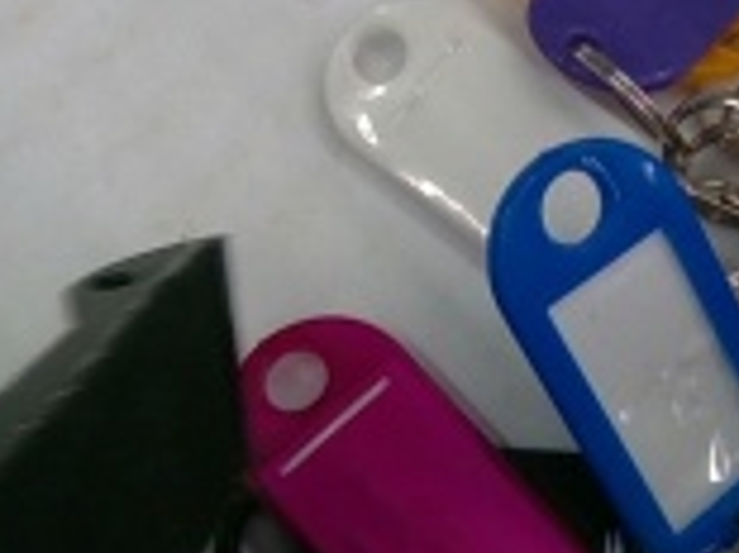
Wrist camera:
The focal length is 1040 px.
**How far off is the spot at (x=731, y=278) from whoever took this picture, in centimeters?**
Roughly 11.0 cm.

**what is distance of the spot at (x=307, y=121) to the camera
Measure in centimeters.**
It's about 13.2 cm away.

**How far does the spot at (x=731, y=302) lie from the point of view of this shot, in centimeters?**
Roughly 9.8 cm.

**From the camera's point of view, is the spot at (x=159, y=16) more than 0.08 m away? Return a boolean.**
True

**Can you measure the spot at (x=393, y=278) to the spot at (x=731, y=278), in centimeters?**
roughly 3.9 cm

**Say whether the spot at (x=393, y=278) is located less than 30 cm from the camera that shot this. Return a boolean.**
True

